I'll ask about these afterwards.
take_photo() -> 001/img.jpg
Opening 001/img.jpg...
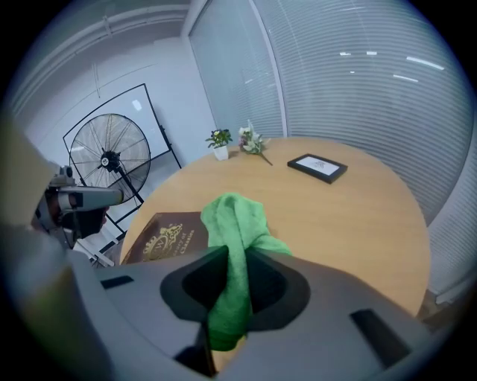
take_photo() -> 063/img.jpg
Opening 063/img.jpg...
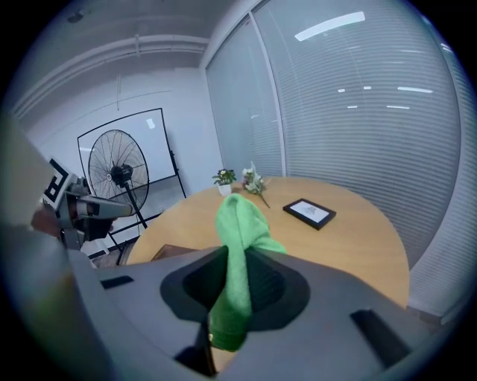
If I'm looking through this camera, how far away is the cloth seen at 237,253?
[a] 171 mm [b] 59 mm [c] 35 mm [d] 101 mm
d
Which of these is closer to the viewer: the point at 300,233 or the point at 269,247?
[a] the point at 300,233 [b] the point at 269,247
b
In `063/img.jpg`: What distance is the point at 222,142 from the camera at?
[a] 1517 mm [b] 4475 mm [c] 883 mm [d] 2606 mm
a
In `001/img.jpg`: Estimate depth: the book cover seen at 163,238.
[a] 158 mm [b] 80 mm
a
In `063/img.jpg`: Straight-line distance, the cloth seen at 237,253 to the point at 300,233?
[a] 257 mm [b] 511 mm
a
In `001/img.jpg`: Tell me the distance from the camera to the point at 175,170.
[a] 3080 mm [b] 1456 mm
b
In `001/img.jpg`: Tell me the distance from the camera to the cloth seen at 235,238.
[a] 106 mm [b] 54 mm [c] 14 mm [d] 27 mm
a
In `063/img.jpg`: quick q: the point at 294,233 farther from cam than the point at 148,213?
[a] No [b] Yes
a
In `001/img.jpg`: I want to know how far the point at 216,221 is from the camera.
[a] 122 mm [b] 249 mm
a
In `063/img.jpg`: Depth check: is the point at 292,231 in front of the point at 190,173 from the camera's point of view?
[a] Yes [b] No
a
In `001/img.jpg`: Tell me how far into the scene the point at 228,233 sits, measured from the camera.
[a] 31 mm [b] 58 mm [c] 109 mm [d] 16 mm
c
